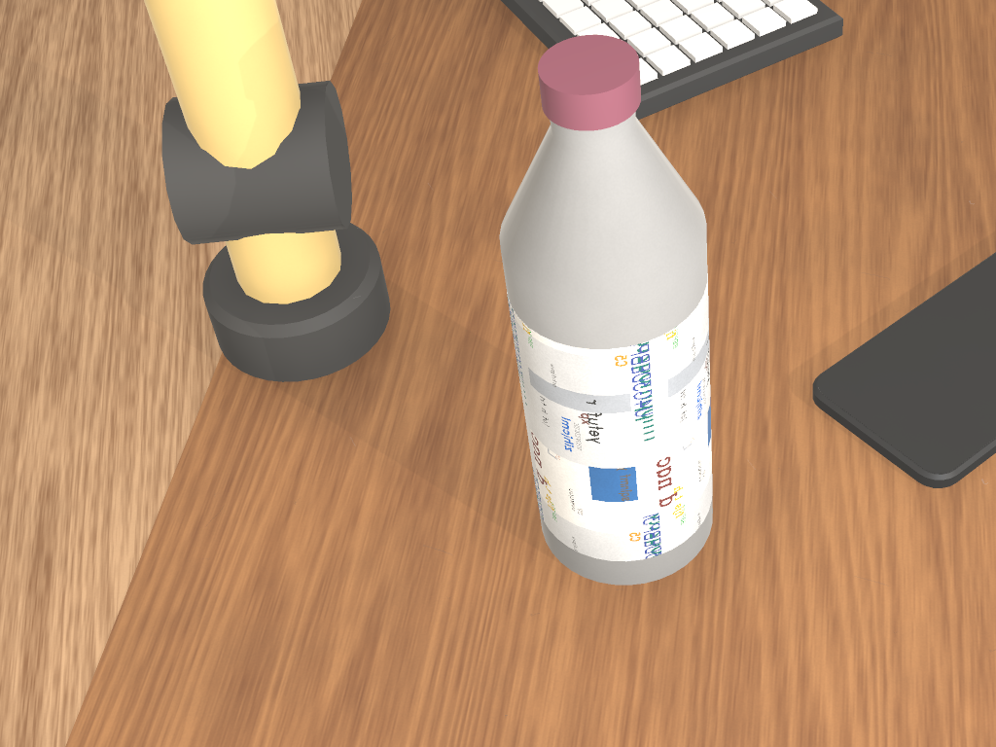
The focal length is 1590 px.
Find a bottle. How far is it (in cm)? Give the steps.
Location: (611, 326)
Edge pixels: (510, 312), (708, 307)
Apparent span = sqrt((708 - 510)**2 + (312 - 307)**2) = 198 px
Physical span ~ 6.5 cm
Depth = focal length * physical span / apparent span = 1590 * 6.5 / 198 = 52.2 cm
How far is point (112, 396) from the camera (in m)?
0.70
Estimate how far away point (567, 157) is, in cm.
47.9
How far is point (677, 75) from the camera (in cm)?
79.2
